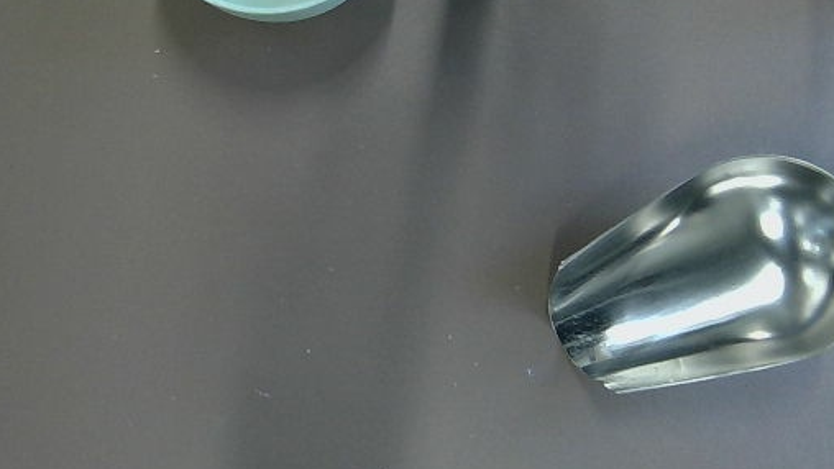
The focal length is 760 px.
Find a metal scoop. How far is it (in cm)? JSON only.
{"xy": [741, 273], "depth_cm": 36.9}
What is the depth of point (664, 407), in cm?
38.4
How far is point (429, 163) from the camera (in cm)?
41.2
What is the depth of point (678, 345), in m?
0.374
